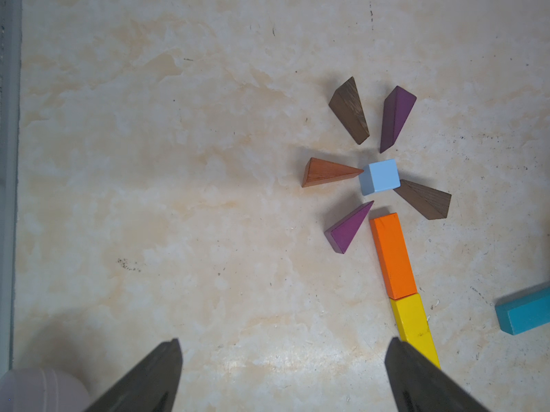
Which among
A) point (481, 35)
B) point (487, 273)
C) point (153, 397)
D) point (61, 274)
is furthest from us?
point (481, 35)

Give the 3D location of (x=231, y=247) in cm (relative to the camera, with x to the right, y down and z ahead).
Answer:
(-4.8, 4.5, 25.8)

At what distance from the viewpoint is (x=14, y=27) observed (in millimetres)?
271

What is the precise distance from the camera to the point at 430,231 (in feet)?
0.90

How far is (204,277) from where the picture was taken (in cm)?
25.3

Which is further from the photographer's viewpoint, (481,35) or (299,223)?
(481,35)

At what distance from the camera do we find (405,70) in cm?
29.1

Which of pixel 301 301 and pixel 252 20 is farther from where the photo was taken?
pixel 252 20

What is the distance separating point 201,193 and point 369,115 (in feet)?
0.71

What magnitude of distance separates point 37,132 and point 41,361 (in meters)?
0.23

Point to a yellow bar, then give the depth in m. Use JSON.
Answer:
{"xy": [412, 328], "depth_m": 0.250}

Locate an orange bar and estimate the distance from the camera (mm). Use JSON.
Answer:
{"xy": [393, 254], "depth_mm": 256}

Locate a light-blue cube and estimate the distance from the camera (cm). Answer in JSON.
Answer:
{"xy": [380, 176], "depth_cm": 24.7}

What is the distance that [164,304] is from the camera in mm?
248

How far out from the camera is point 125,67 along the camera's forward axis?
0.27 meters

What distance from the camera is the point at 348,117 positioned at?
0.26 m

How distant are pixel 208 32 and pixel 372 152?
0.23m

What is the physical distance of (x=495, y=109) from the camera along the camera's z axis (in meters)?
0.29

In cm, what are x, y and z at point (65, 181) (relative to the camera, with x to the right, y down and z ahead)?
(-22.7, -2.4, 25.4)

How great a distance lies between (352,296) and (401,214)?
108 mm
